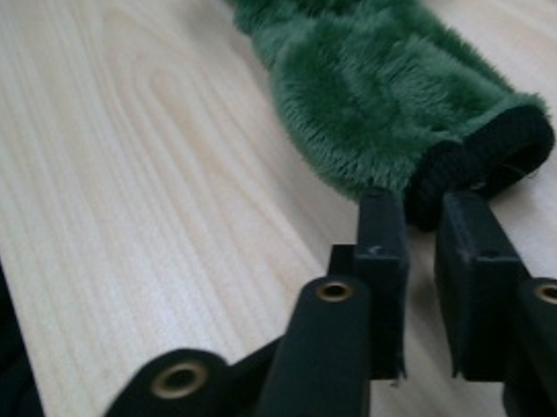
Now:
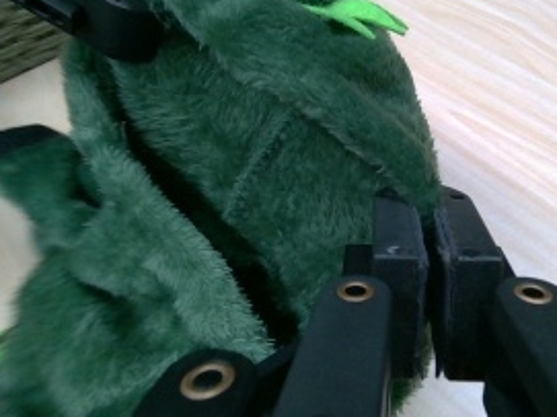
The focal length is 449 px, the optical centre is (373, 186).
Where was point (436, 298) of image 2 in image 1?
on the gripper
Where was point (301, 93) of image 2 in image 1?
moved
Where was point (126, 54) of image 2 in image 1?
moved
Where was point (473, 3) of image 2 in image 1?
out of view
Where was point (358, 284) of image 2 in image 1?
on the gripper
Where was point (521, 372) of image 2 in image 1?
on the gripper
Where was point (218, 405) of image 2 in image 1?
on the gripper
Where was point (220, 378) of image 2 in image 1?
on the gripper
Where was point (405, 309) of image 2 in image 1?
on the gripper
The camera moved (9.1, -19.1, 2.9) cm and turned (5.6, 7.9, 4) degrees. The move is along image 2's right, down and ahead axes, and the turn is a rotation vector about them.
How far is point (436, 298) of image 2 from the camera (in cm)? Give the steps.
In image 1: it moves with the camera, so can't triangulate
Estimated depth ≈ 8.1 cm
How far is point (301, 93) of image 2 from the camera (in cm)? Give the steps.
In image 1: it moved, so can't triangulate
Estimated depth ≈ 8.6 cm
